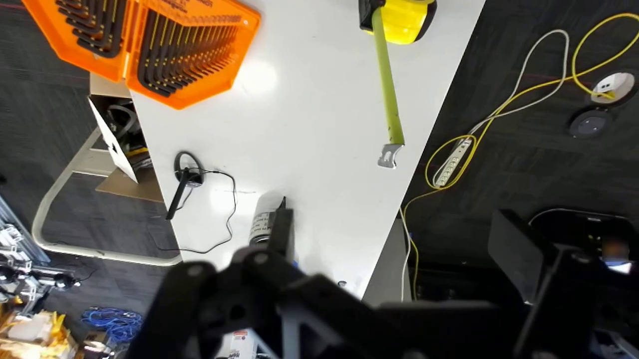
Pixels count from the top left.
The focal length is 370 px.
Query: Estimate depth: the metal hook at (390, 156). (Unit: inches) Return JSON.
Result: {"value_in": 9.6}
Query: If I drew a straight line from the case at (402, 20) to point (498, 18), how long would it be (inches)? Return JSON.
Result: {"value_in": 52.2}
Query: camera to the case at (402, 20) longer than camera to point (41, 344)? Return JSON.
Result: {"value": false}
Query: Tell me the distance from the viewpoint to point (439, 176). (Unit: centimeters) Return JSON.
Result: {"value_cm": 207.7}
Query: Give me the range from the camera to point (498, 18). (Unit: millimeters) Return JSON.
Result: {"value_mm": 1453}
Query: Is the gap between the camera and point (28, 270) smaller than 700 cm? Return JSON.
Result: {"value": true}
